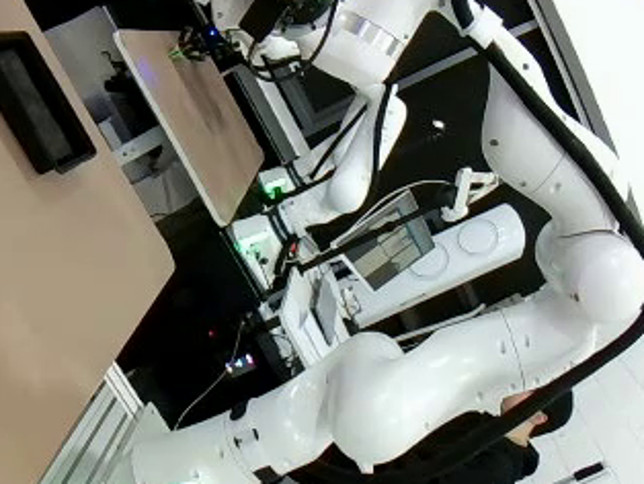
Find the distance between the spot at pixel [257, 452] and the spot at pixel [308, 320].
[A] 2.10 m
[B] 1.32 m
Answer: [B]
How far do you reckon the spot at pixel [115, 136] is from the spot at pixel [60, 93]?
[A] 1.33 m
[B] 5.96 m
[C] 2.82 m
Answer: [A]
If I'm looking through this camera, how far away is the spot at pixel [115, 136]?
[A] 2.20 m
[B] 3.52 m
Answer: [A]
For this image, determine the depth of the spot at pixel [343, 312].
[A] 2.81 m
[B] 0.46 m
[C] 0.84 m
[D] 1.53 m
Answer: [A]
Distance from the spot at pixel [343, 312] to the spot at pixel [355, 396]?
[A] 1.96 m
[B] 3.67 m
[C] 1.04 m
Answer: [A]
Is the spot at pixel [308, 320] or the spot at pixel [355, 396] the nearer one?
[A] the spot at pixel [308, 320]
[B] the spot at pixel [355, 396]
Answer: [B]
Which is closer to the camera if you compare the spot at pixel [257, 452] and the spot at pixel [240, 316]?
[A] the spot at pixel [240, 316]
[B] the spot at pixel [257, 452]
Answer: [B]
